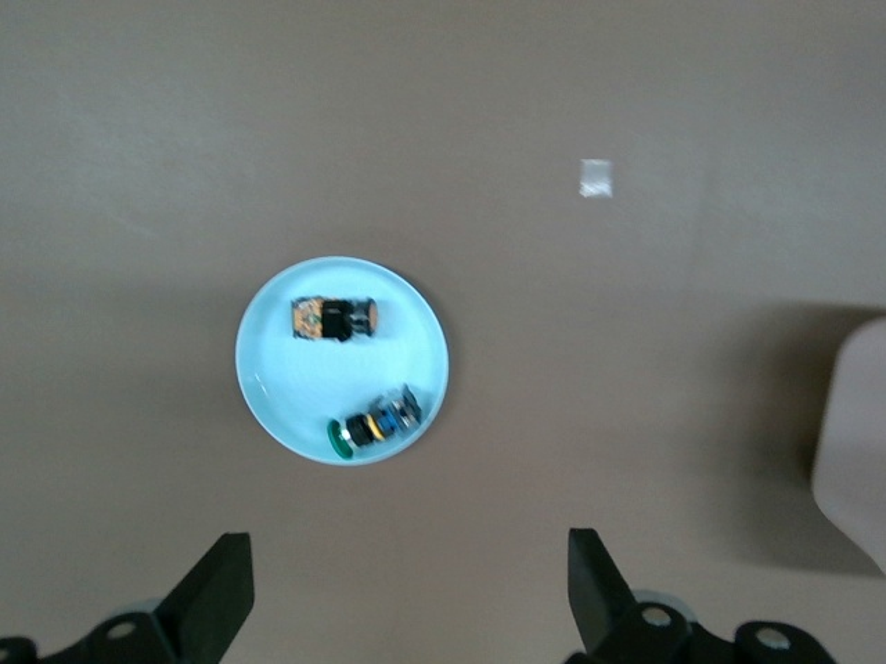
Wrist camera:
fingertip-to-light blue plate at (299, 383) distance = 0.348 meters.
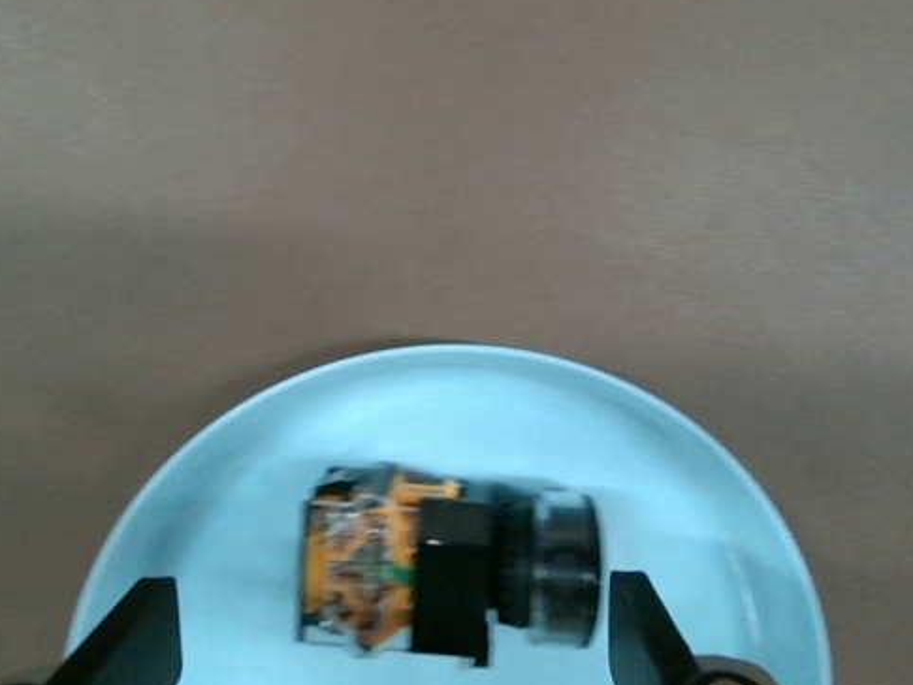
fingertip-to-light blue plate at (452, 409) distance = 0.045 meters.
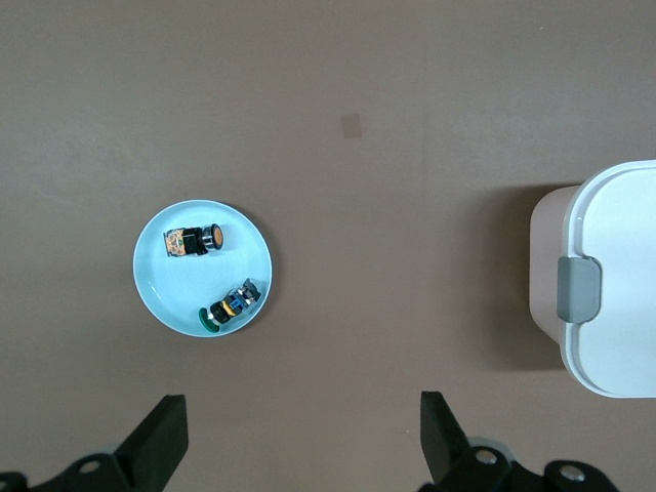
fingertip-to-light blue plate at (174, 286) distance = 0.433 meters.
